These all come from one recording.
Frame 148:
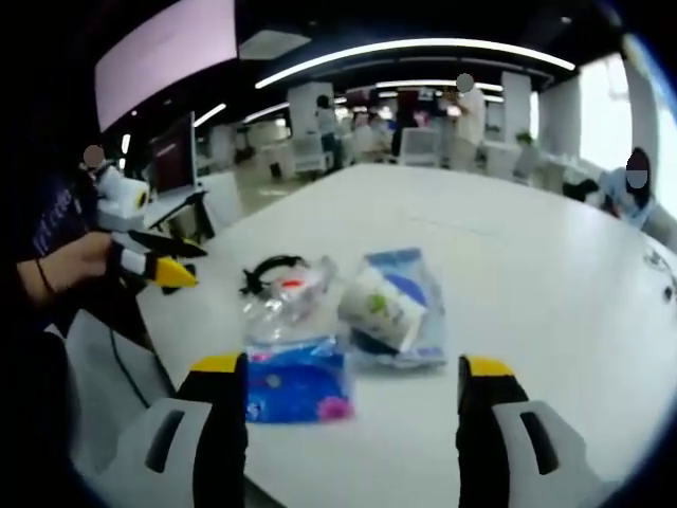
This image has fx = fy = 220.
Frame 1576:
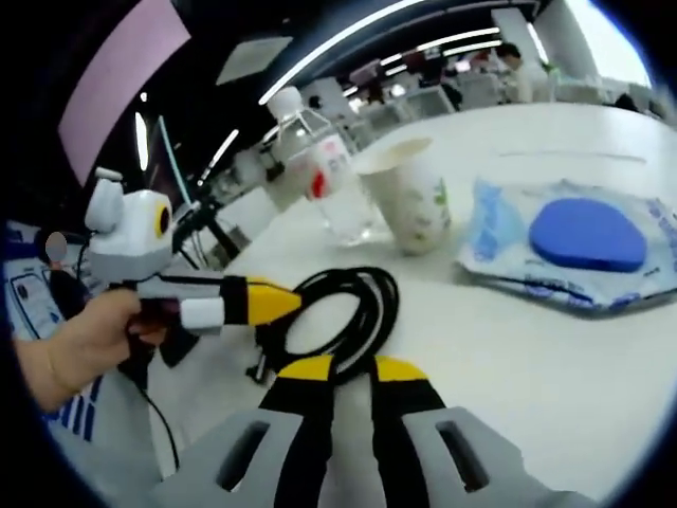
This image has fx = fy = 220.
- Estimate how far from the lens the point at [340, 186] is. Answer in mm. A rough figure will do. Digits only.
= 199
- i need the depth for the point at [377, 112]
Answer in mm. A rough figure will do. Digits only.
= 2329
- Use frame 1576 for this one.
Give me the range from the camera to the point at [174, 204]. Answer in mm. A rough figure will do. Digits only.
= 393
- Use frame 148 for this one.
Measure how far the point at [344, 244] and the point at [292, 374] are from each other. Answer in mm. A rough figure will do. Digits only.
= 297
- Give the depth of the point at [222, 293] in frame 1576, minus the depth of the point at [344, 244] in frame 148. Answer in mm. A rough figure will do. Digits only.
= -322
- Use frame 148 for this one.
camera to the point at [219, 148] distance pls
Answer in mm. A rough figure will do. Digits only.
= 4162
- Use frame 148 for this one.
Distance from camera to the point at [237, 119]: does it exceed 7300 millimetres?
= No
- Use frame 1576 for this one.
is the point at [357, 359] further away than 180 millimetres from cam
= No
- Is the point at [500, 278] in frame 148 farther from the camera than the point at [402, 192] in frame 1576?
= Yes
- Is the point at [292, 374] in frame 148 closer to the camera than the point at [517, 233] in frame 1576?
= No
